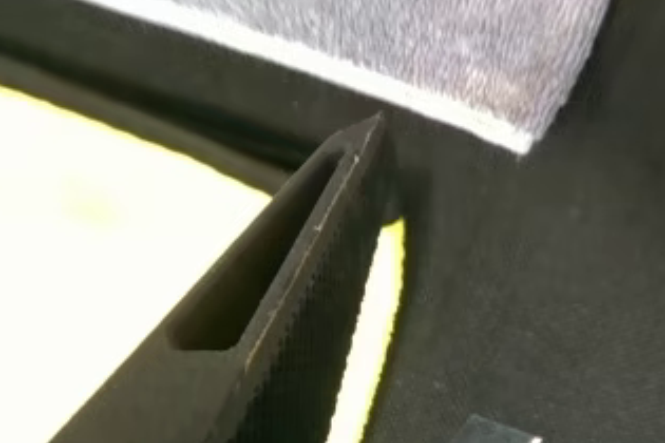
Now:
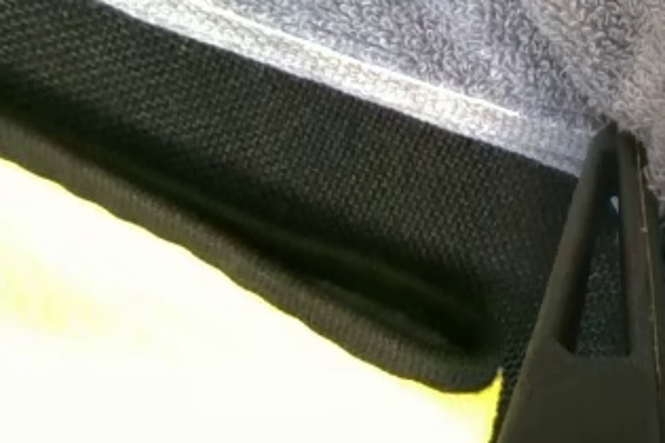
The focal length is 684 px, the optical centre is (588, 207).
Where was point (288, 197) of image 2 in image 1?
[258, 120]
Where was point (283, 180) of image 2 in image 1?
[254, 110]
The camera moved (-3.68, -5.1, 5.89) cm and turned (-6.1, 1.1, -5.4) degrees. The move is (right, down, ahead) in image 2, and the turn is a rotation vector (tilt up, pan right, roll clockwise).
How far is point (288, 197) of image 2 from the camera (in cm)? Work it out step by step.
Match in image 1: (258, 120)
Lens distortion: small
Without the rotation = (258, 120) rotated by (6.1, -1.1, 5.4) degrees = (248, 11)
Disparity in y = 11 - 197 = -186 px
Pixels from centre = 11 - 207 = -196 px
Depth = (focal length * move down - pixels from centre * move ahead) / disparity = (684 * (-5.1) - (-196) * 5.89) / (-186) = (-3488.4 - (-1154.44)) / (-186) = -2333.96 / (-186) = 12.5 cm
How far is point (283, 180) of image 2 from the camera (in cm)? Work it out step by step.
Match in image 1: (254, 110)
Lens distortion: small
Without the rotation = (254, 110) rotated by (6.1, -1.1, 5.4) degrees = (244, 0)
Disparity in y = 0 - 180 = -180 px
Pixels from centre = 0 - 207 = -207 px
Depth = (focal length * move down - pixels from centre * move ahead) / disparity = (684 * (-5.1) - (-207) * 5.89) / (-180) = (-3488.4 - (-1219.23)) / (-180) = -2269.17 / (-180) = 12.6 cm
